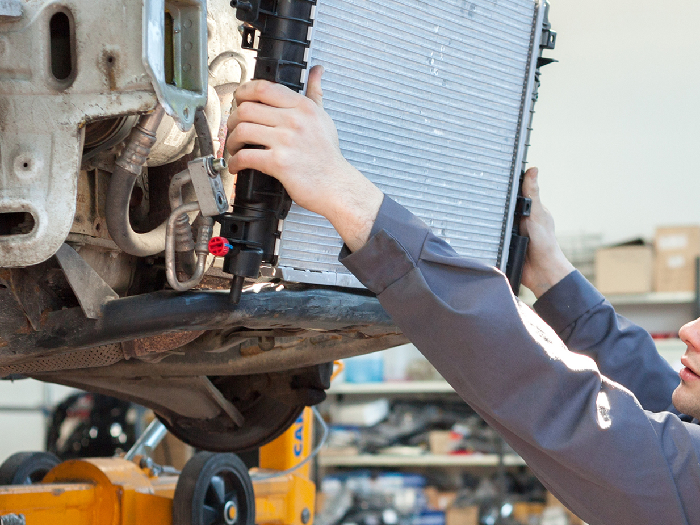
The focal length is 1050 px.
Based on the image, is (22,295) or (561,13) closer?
(22,295)

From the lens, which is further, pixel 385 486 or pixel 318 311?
pixel 385 486

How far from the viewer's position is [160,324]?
1710 mm

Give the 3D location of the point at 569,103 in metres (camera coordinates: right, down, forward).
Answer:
(1.47, -1.07, 7.00)

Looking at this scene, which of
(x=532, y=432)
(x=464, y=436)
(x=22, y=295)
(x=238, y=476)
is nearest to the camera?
(x=532, y=432)

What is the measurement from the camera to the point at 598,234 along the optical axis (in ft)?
22.2

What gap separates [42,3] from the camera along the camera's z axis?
1515 mm

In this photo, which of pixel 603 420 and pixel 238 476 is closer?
pixel 603 420

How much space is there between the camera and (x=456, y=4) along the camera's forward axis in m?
1.73

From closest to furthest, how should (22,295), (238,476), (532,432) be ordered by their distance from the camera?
(532,432), (22,295), (238,476)

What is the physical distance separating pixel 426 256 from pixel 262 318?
1.57 feet

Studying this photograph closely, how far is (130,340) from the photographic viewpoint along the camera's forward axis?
1.83 m

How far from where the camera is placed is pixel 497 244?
6.45 feet

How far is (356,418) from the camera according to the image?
6458 mm

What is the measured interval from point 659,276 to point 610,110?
1.40 metres

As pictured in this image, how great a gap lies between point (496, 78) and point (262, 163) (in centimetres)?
64

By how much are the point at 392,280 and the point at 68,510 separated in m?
1.63

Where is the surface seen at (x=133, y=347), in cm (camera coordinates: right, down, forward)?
(-39, 15, 190)

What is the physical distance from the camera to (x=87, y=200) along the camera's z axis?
176cm

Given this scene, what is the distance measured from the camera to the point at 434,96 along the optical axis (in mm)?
1735

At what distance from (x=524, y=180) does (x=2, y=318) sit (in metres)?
1.00

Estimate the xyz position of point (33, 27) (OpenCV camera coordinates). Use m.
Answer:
(-0.45, -0.34, 1.52)

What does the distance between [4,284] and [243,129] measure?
0.62 meters
